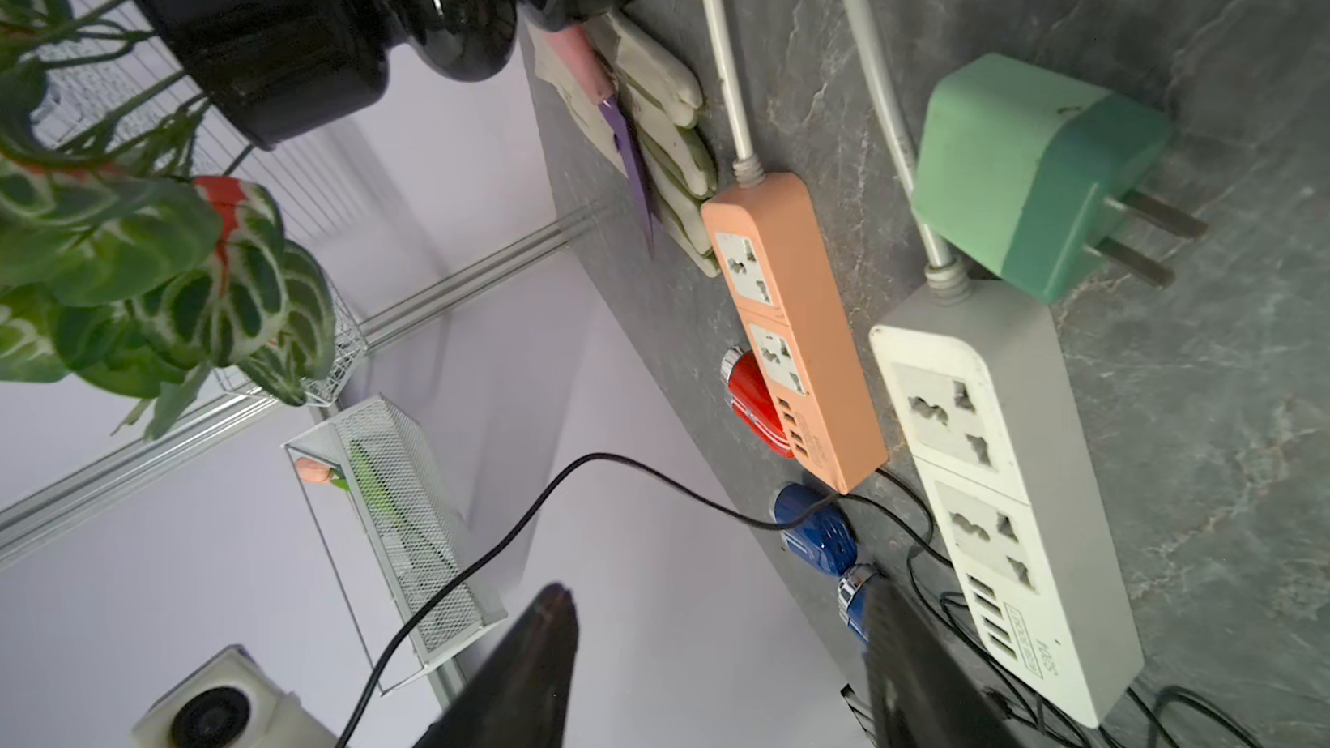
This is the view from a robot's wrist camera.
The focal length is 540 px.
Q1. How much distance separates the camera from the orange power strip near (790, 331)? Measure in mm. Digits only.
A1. 249

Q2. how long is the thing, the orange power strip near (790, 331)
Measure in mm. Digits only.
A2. 153

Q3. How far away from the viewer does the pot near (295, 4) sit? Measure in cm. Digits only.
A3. 19.0

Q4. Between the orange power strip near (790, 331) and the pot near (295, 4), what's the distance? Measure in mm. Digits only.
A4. 220

